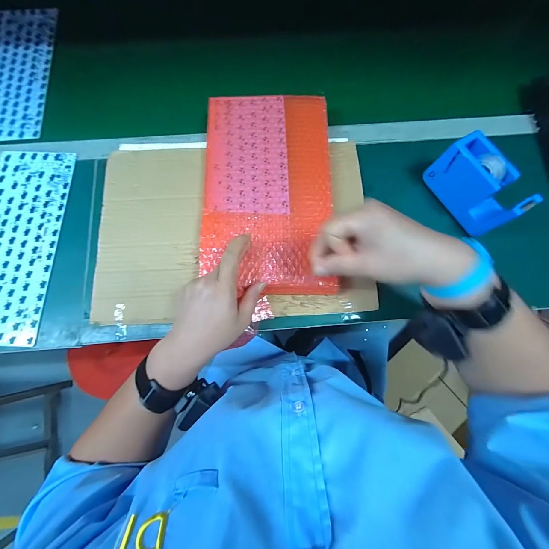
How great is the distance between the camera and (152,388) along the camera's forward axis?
27.8cm

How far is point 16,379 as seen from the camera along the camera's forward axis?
50.91 inches

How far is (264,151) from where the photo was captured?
15.30 inches

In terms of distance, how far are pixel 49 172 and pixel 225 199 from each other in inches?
12.05

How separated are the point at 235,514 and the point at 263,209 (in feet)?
1.061

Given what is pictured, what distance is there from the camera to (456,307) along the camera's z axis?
243 mm

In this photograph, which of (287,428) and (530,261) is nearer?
(287,428)

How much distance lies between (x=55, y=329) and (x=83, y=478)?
7.82 inches

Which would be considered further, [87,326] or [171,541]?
[87,326]

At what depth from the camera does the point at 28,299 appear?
36.8 cm

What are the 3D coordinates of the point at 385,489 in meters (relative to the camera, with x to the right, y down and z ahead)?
(0.080, 0.156, 0.183)

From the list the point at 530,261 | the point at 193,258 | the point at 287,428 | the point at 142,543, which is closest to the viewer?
the point at 142,543

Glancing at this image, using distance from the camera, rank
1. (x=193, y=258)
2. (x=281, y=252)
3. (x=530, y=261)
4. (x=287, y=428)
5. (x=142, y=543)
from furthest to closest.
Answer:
1. (x=530, y=261)
2. (x=193, y=258)
3. (x=281, y=252)
4. (x=287, y=428)
5. (x=142, y=543)

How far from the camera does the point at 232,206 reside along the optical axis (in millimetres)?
367

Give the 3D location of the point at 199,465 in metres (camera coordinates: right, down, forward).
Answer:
(-0.060, 0.153, 0.202)

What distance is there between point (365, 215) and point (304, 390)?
0.625 feet

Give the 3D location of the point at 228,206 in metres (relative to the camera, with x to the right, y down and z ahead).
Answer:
(-0.067, -0.098, 0.367)

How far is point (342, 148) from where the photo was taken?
1.416ft

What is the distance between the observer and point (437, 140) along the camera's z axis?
16.32 inches

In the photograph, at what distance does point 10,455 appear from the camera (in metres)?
0.968

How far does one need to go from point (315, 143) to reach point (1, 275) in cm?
51.1

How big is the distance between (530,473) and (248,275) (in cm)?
31.7

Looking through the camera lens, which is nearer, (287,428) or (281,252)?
(287,428)
